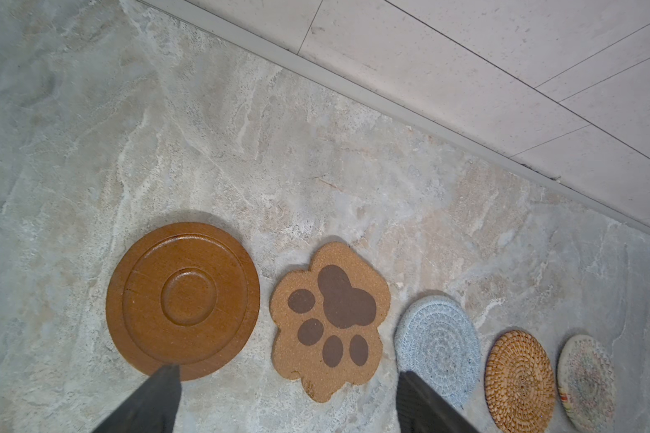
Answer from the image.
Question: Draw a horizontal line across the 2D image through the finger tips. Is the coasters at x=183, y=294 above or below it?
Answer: above

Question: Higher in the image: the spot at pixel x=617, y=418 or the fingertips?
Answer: the fingertips

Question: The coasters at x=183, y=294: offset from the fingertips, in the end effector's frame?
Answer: left by 83 mm / down by 59 mm / forward by 103 mm

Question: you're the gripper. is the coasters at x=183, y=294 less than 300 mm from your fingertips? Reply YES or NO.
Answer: YES

